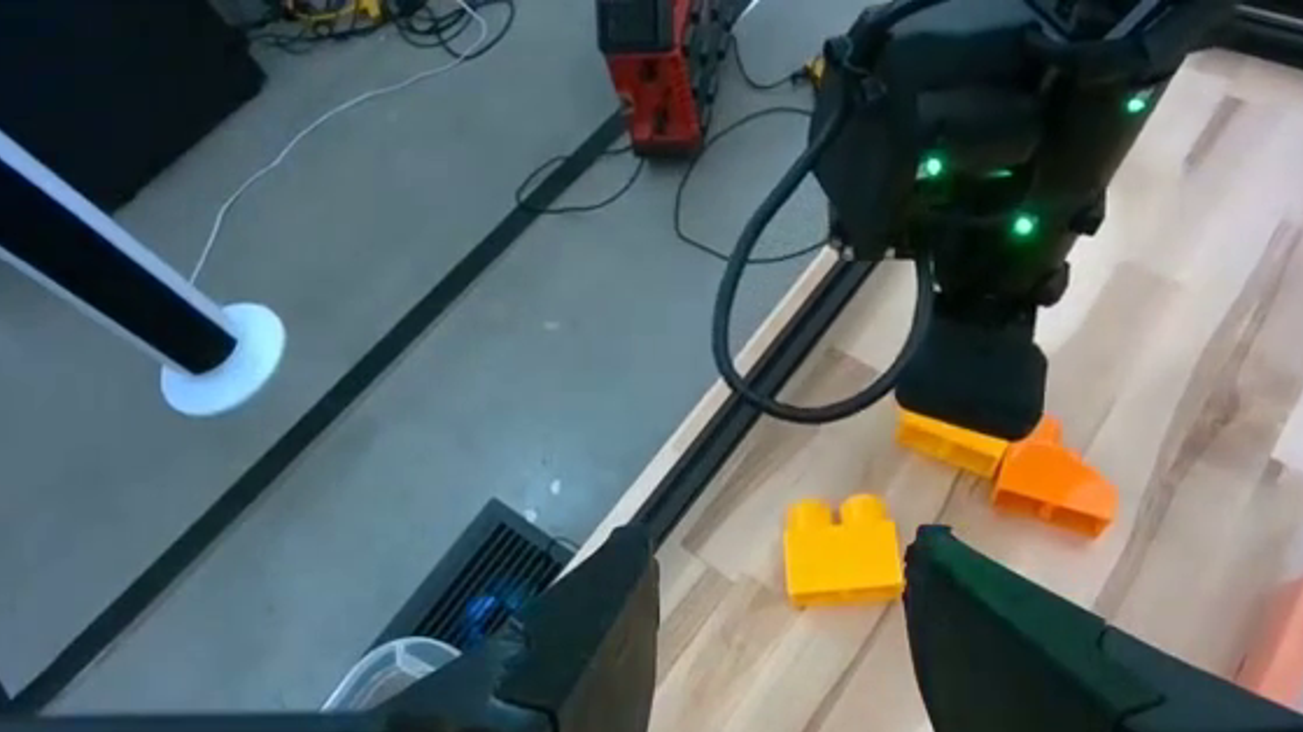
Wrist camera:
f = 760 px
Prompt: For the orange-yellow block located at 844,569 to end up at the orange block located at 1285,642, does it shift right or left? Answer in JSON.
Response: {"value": "right"}

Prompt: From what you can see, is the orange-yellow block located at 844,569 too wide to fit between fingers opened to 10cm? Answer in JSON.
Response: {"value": false}

